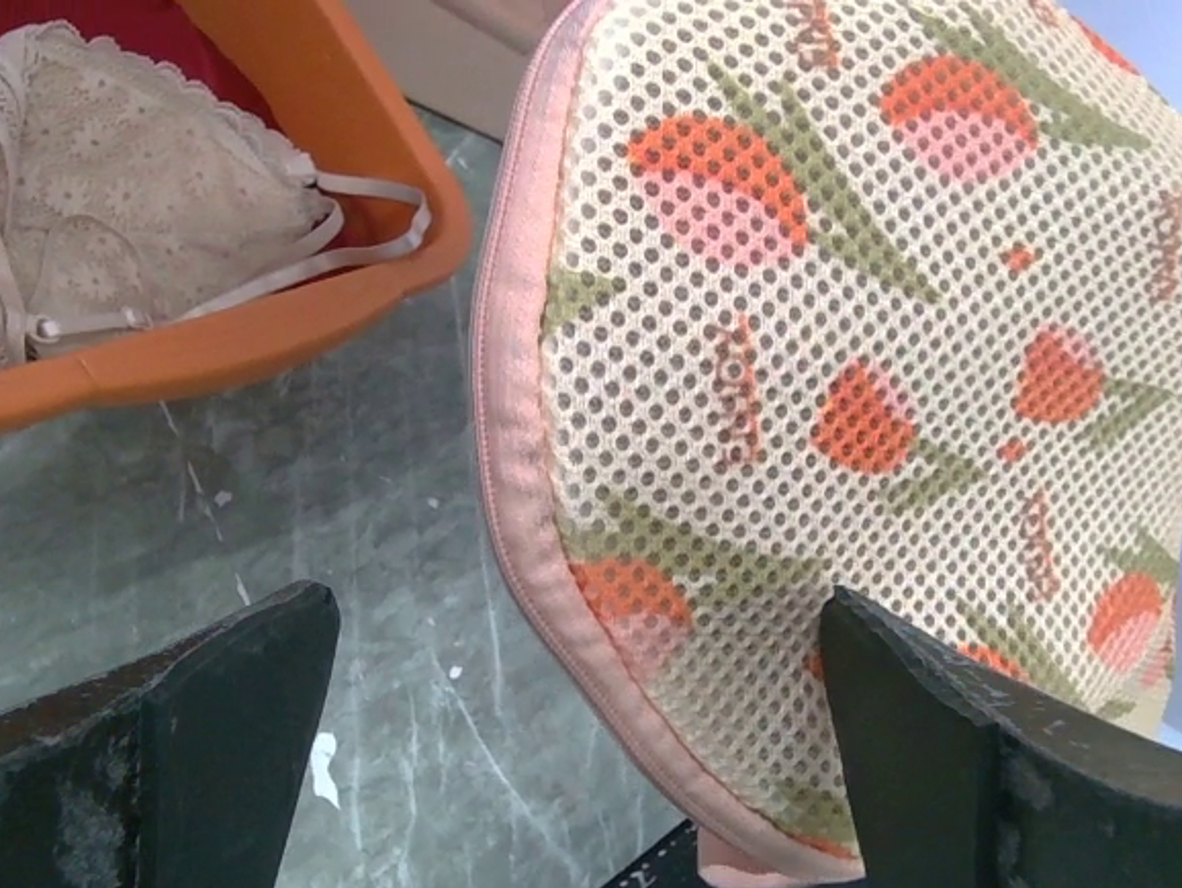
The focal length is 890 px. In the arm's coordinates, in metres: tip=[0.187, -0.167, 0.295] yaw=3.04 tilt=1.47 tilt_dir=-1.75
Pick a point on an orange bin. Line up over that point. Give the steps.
Orange bin: at (295, 41)
Where the gripper would land: (573, 600)
Offset right in the image ≈ -0.051 m
Offset up in the image ≈ 0.361 m
Image right, in the arm's axes = (cos(yaw), sin(yaw)) = (cos(3.04), sin(3.04)) = (-0.995, 0.101)
Image up, in the arm's axes = (-sin(yaw), cos(yaw)) = (-0.101, -0.995)
Move = offset right × image right + offset up × image up = -0.051 × (-0.995, 0.101) + 0.361 × (-0.101, -0.995) = (0.014, -0.364) m
Goal = tip + move = (0.187, -0.167) + (0.014, -0.364) = (0.201, -0.531) m
Length of the move = √(0.014² + (-0.364)²) = 0.364 m
Lined up before the move (within 0.02 m)? 0.364 ≥ 0.02, so no
